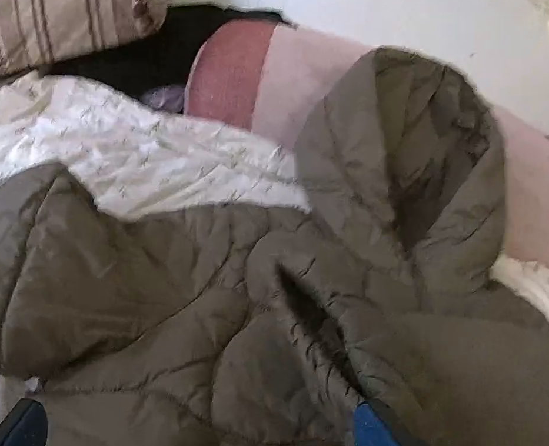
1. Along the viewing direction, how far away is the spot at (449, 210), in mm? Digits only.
366
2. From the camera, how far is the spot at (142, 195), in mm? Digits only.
367
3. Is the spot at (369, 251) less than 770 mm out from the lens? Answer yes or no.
yes
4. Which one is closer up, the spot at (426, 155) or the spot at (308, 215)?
spot at (308, 215)
